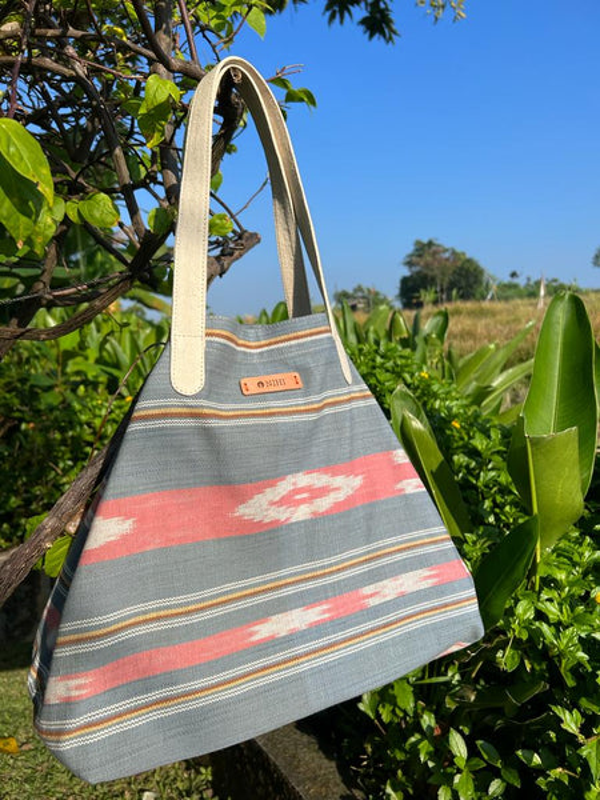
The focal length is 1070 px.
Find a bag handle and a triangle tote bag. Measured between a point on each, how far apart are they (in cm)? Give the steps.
Bag handle: pixel (200, 214), depth ≈ 94.8 cm
Triangle tote bag: pixel (243, 522), depth ≈ 96.2 cm
Difference across the image ≈ 27.8 cm
Depth difference = 96.2 - 94.8 = 1.4 cm
Total distance = sqrt(difference across the image^2 + depth difference^2) = sqrt(27.8^2 + 1.4^2) = 27.8 cm
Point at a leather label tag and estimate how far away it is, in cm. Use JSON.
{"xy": [271, 383], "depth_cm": 101.0}
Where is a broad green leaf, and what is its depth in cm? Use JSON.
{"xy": [566, 380], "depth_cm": 134.1}
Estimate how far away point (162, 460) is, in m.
0.928
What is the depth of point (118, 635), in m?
0.906
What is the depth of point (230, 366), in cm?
98.5
